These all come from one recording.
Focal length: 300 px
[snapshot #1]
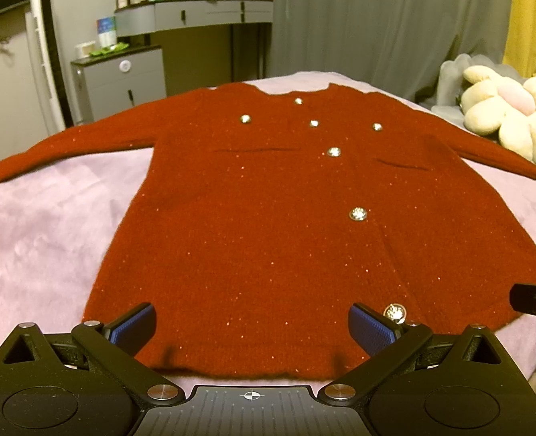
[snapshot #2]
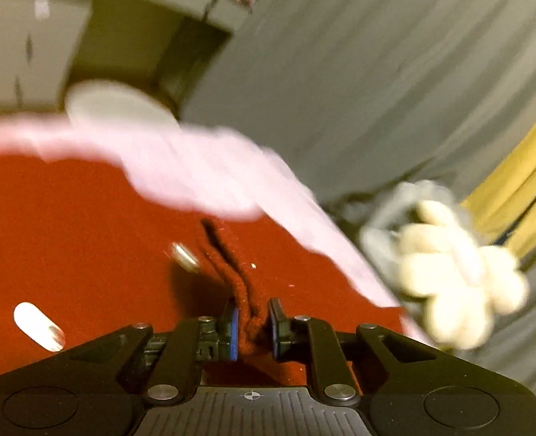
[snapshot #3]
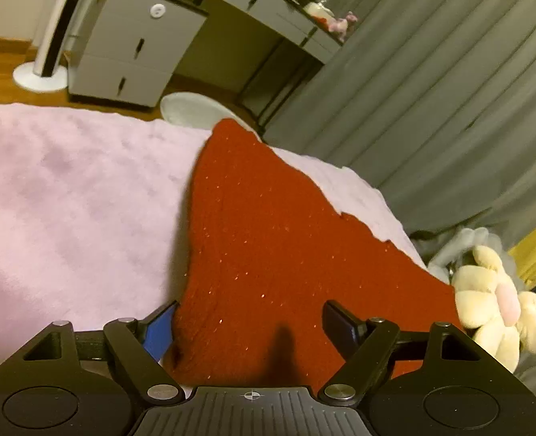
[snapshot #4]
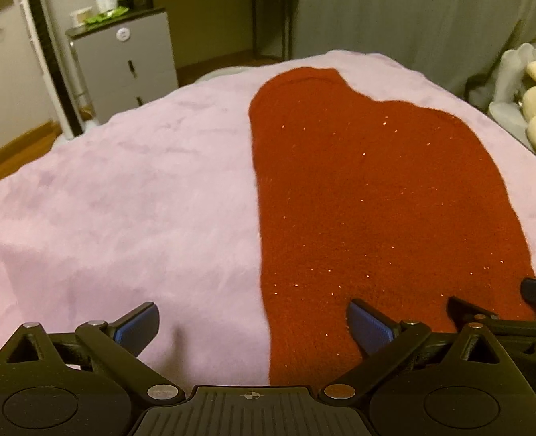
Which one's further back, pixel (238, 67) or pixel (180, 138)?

Pixel (238, 67)

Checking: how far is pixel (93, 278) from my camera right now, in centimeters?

20.5 cm

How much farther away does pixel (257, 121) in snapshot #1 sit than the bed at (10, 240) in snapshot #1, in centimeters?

20.3 cm

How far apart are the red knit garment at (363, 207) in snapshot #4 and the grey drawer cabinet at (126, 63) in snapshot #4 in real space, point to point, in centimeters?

121.5 cm

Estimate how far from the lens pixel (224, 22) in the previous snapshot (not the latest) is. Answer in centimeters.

138.4 cm

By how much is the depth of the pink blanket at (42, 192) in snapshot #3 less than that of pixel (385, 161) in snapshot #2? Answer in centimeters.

92.6 cm

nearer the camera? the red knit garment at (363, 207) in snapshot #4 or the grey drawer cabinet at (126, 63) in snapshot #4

The red knit garment

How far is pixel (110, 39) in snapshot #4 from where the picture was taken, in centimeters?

92.0 cm

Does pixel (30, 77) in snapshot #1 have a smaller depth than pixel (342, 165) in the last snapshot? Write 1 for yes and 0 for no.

0

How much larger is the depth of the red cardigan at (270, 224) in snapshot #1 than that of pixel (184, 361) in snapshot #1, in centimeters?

10.0 cm

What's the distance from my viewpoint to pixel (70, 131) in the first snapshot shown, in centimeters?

41.6 cm

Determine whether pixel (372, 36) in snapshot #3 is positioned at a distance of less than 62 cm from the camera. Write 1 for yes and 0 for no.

0

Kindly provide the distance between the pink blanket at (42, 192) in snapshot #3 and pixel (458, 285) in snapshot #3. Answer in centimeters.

117.4 cm

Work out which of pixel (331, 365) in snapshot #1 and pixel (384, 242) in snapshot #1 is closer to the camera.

Pixel (331, 365) in snapshot #1

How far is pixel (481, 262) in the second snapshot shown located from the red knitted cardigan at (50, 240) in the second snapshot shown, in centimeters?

108.3 cm

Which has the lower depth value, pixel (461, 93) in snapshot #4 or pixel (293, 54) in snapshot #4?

Pixel (461, 93) in snapshot #4

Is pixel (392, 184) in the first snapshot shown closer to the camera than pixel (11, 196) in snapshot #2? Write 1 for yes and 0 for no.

0

